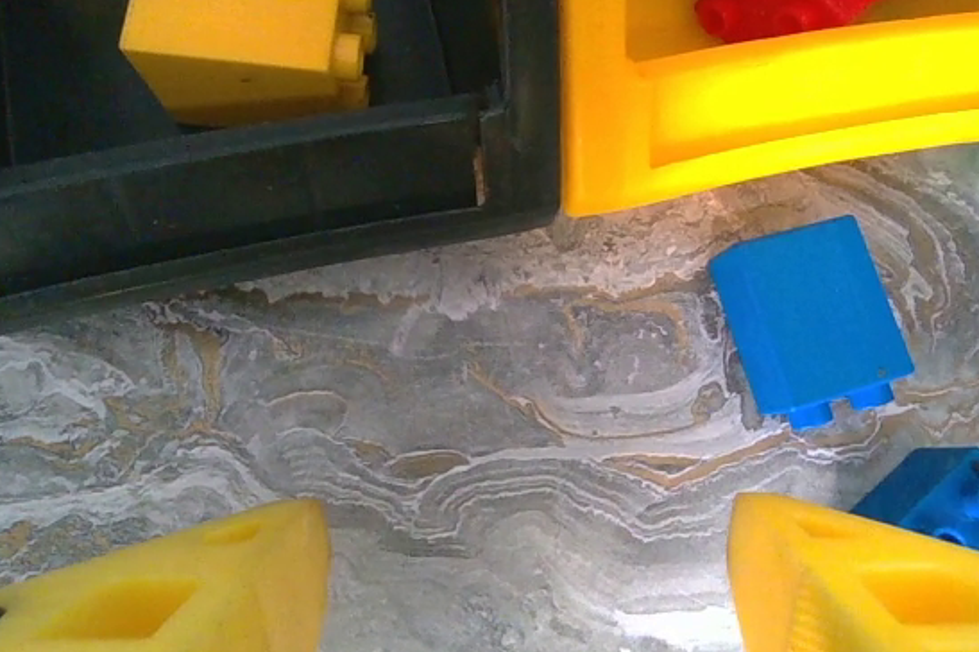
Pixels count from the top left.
Question: If I wanted my jaws lined up with the yellow bin located at (965, 56), how far would I slide sideways?
A) left: 91 millimetres
B) right: 91 millimetres
Answer: B

Question: To grab the black plastic bin located at (79, 203), do I steer left or right?
A) right
B) left
Answer: B

Question: Sideways move to line up with the blue brick located at (815, 332), please.
A) left: 63 millimetres
B) right: 63 millimetres
Answer: B

Question: how far do I still have to push forward to be even with the yellow bin located at (965, 56)
A) 47 millimetres
B) 81 millimetres
Answer: B

